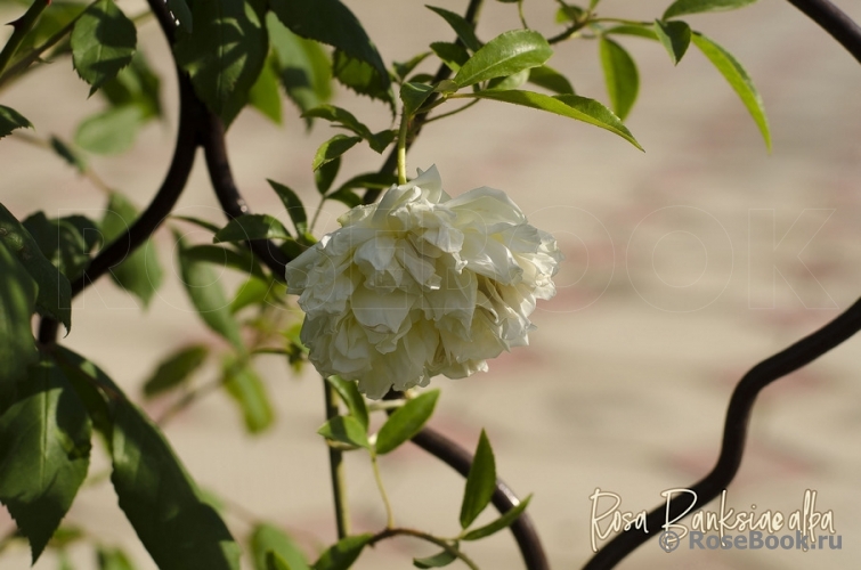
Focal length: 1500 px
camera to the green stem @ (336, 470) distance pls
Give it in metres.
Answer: 0.390 metres
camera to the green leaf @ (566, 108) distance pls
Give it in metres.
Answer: 0.294 metres
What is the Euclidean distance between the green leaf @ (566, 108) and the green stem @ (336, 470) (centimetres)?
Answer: 13.7 centimetres
